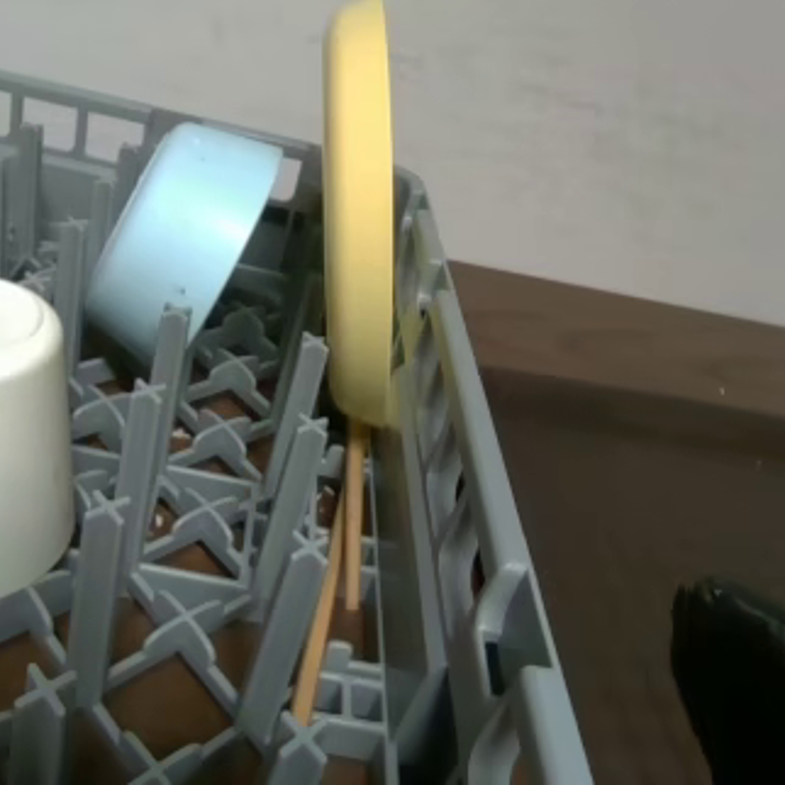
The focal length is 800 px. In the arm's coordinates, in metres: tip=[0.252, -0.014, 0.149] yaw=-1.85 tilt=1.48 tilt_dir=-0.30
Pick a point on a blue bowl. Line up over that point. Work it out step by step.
Blue bowl: pixel (198, 198)
Spot straight below the gripper: below the image
Offset right in the image: about -0.027 m
Offset up in the image: about 0.233 m
Image right, in the arm's axes = (cos(yaw), sin(yaw)) = (cos(-1.85), sin(-1.85)) = (-0.276, -0.961)
Image up, in the arm's axes = (-sin(yaw), cos(yaw)) = (0.961, -0.276)
Move = offset right * image right + offset up * image up = -0.027 * (-0.276, -0.961) + 0.233 * (0.961, -0.276) = (0.231, -0.038) m
New position = tip + move = (0.252, -0.014) + (0.231, -0.038) = (0.483, -0.052) m
Length of the move = sqrt(0.231^2 + (-0.038)^2) = 0.234 m
Lined up to begin with (within 0.02 m)? 0.234 >= 0.02, so no
